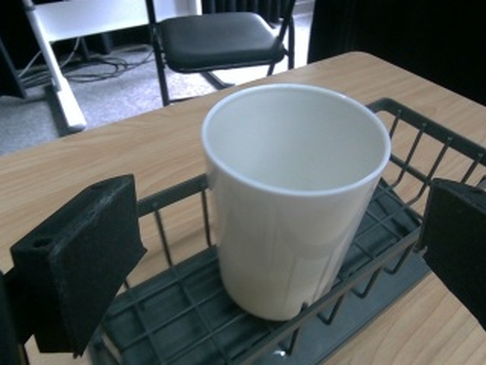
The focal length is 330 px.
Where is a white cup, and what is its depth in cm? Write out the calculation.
Pixel: (296, 142)
Opposite edges: (229, 292), (318, 89)
Apparent size = sqrt((318 - 229)^2 + (292 - 89)^2) = 222 px
Physical size ≈ 11.0 cm
Distance = focal length * physical size / apparent size = 330 * 11.0 / 222 = 16.4 cm
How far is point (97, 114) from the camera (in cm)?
148.4
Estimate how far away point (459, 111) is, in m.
0.422
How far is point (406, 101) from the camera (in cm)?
43.9
